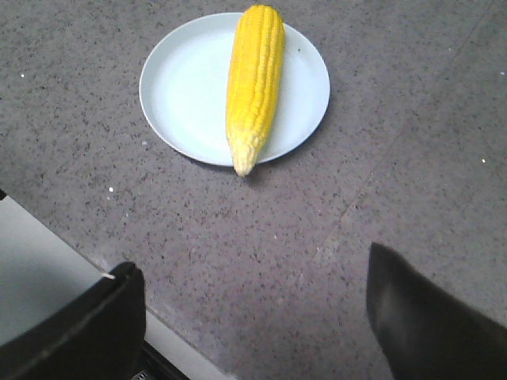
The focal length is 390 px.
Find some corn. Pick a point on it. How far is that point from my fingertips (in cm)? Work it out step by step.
Where the fingertips would meet: pixel (260, 287), depth ≈ 11.7 cm
Corn: pixel (259, 39), depth ≈ 36.2 cm
Ahead = object depth - fingertip depth = 36.2 - 11.7 = 24.5 cm
Right of the fingertips ≈ 0.5 cm
Down from the fingertips ≈ -16.3 cm
Total distance = √(ahead² + right² + down²) = √(24.5² + 0.5² + (-16.3)²) = 29.4 cm
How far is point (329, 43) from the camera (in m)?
0.429
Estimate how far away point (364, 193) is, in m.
0.355
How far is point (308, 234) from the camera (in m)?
0.337
